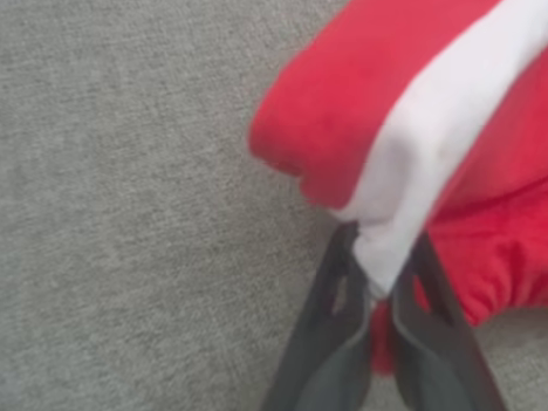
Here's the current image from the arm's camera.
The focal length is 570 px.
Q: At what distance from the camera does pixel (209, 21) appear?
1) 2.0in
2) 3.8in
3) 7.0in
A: 3) 7.0in
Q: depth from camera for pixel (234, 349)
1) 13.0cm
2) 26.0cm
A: 1) 13.0cm
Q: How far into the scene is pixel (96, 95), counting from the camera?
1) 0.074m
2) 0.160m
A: 2) 0.160m
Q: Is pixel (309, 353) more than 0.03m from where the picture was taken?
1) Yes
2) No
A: 1) Yes
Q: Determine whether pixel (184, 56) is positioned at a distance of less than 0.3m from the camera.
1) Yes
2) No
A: 1) Yes
